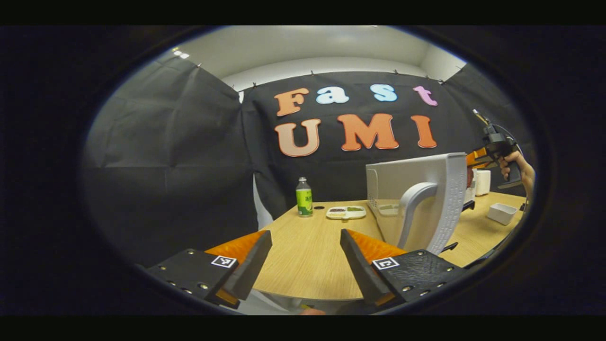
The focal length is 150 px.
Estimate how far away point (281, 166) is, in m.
1.05
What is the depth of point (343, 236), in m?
0.14
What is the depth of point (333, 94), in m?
0.94
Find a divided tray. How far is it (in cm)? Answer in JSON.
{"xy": [345, 212], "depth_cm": 62.7}
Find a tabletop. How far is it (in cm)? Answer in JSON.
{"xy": [307, 246], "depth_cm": 37.2}
